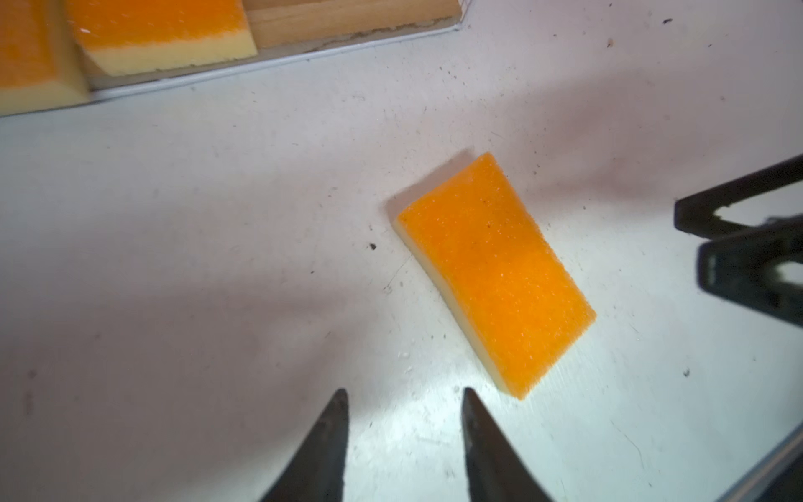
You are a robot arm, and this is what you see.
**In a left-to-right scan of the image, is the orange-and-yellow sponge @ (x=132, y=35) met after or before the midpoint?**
before

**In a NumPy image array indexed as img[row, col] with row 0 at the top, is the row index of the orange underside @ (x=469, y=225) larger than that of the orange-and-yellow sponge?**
yes

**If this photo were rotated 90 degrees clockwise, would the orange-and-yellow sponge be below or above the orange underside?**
above

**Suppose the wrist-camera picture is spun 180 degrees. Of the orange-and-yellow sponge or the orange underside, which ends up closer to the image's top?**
the orange underside

